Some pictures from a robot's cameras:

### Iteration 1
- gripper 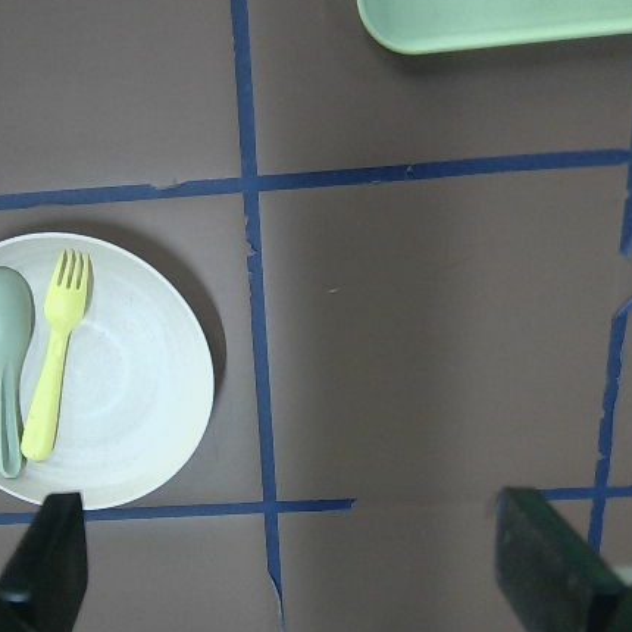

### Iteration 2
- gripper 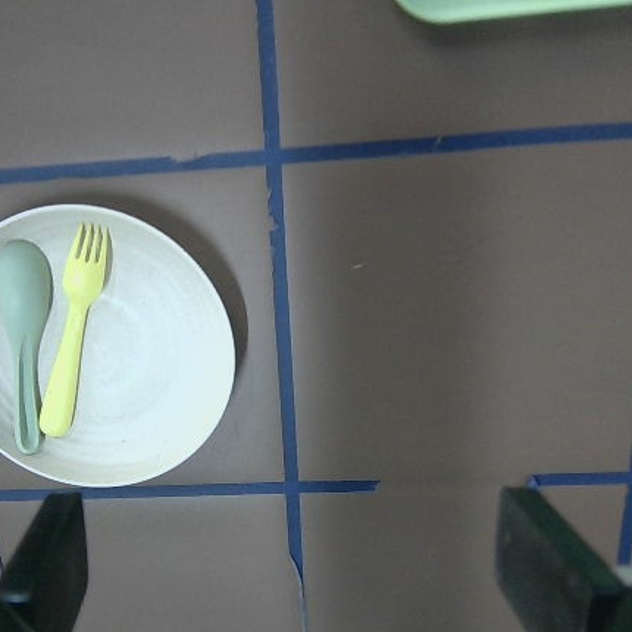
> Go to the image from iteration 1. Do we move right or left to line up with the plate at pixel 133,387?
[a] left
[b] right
a
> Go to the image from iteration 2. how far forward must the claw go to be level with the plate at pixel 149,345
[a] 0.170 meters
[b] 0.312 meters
b
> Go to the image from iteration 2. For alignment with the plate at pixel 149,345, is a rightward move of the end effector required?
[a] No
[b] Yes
a
